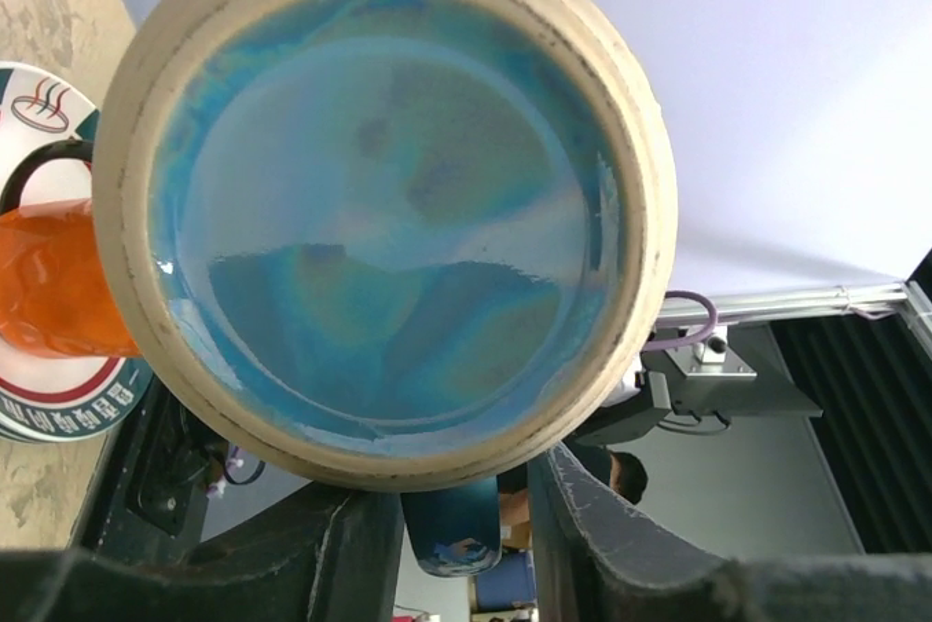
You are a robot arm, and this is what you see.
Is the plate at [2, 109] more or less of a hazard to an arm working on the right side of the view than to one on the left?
less
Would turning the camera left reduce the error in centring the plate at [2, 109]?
yes
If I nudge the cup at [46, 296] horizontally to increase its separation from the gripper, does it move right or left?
left
